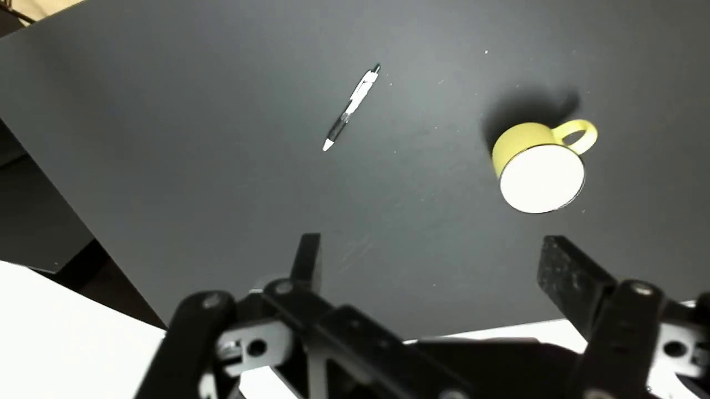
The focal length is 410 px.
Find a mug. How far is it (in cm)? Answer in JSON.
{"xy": [538, 165], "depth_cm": 46.7}
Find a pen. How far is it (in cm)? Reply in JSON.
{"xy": [368, 79], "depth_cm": 52.2}
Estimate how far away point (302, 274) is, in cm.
12.6
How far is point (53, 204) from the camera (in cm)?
117.5
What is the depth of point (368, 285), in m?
0.716
